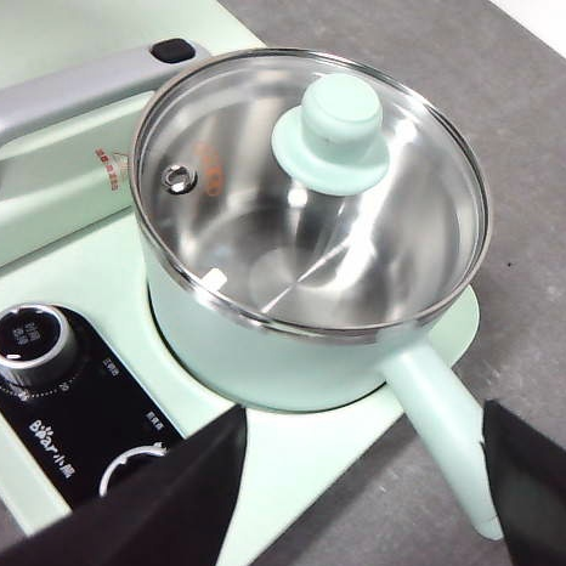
how far do my fingers have to go to hit the lid seen at (329,123), each way
Give it in meters.
0.013 m to the left, 0.056 m up and 0.106 m forward in the gripper frame.
